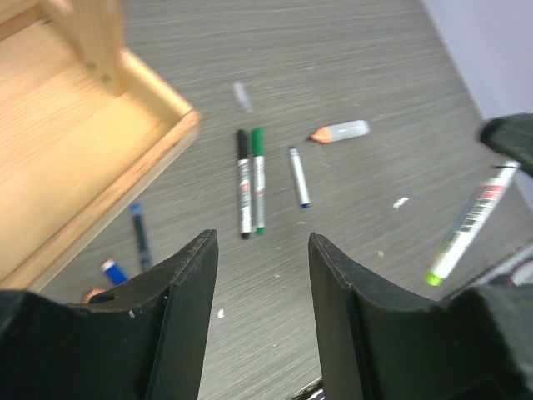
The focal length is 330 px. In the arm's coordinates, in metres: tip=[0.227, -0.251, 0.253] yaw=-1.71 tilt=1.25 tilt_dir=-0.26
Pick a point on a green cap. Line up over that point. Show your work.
Green cap: at (258, 150)
Going straight down, the gripper lands at: (186, 283)
Error right in the image ≈ 0.073 m
Error up in the image ≈ 0.169 m
Image right, in the arm's axes = (cos(yaw), sin(yaw)) = (cos(-1.71), sin(-1.71)) = (-0.139, -0.990)
Image up, in the arm's axes = (-sin(yaw), cos(yaw)) = (0.990, -0.139)
Move = error right × image right + error up × image up = 0.073 × (-0.139, -0.990) + 0.169 × (0.990, -0.139) = (0.157, -0.096) m
New position = tip + move = (0.227, -0.251) + (0.157, -0.096) = (0.384, -0.347) m
Distance to move = √(0.157² + (-0.096)²) = 0.184 m
Lined up to begin with (within 0.02 m)? 0.184 ≥ 0.02, so no
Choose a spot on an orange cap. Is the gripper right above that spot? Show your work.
Orange cap: at (322, 135)
Going straight down, the gripper lands at: (186, 283)
Error right in the image ≈ 0.165 m
Error up in the image ≈ 0.208 m
Image right, in the arm's axes = (cos(yaw), sin(yaw)) = (cos(-1.71), sin(-1.71)) = (-0.139, -0.990)
Image up, in the arm's axes = (-sin(yaw), cos(yaw)) = (0.990, -0.139)
Move = error right × image right + error up × image up = 0.165 × (-0.139, -0.990) + 0.208 × (0.990, -0.139) = (0.183, -0.192) m
New position = tip + move = (0.227, -0.251) + (0.183, -0.192) = (0.410, -0.443) m
Distance to move = √(0.183² + (-0.192)²) = 0.265 m
Lined up (within 0.02 m)? 0.265 ≥ 0.02, so no
